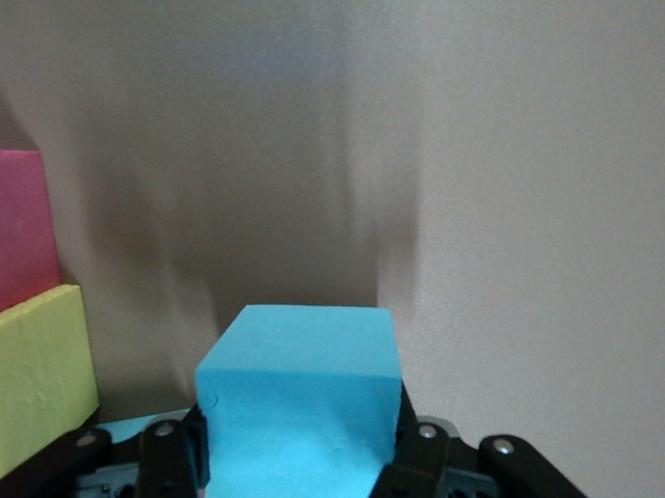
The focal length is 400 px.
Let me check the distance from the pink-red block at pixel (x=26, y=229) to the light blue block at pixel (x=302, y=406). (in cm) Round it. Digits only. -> 14
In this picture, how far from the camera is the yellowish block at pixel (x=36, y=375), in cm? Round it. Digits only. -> 16
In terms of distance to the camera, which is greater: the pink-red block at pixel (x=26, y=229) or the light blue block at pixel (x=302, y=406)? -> pink-red block
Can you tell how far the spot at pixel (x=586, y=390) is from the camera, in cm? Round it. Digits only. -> 20
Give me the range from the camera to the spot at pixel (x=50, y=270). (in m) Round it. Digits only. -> 0.18
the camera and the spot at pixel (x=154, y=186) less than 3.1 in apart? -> No.
